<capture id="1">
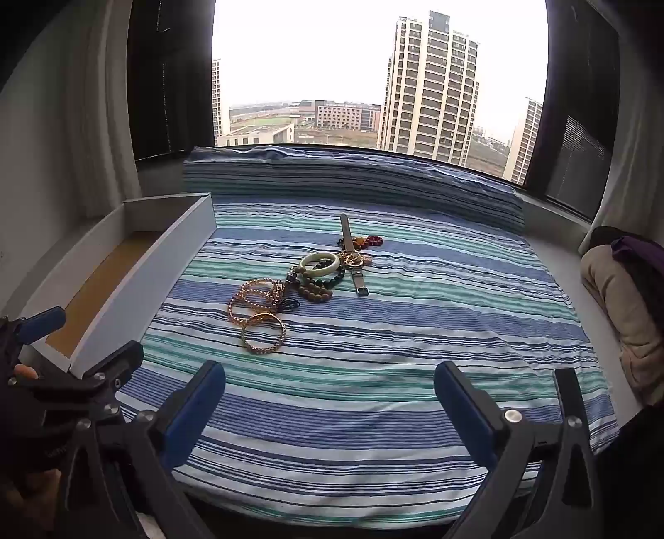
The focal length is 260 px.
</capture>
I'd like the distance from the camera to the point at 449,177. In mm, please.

668

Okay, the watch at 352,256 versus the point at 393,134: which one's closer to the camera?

watch at 352,256

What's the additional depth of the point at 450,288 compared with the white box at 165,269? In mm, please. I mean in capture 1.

65

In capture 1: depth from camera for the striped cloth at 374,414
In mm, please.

278

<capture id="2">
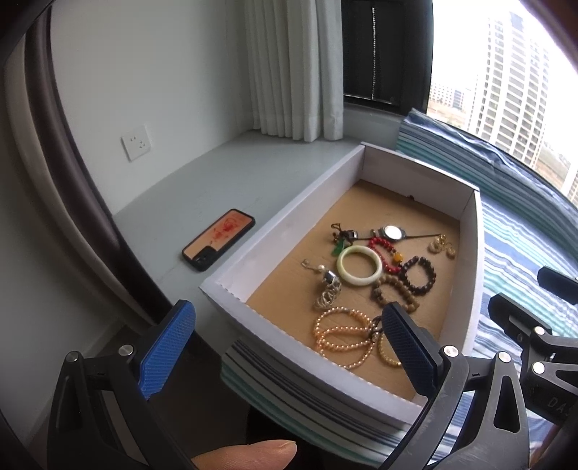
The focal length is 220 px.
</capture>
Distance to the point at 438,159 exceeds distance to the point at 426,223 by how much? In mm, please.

138

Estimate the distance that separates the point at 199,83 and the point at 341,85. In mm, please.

480

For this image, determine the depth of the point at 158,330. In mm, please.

77

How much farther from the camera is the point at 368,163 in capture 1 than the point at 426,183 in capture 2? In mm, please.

245

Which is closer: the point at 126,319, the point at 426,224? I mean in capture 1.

point at 126,319

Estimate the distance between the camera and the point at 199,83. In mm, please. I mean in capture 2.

583

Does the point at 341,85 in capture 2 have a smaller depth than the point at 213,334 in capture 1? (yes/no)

no

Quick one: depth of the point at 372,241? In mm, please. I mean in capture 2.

388

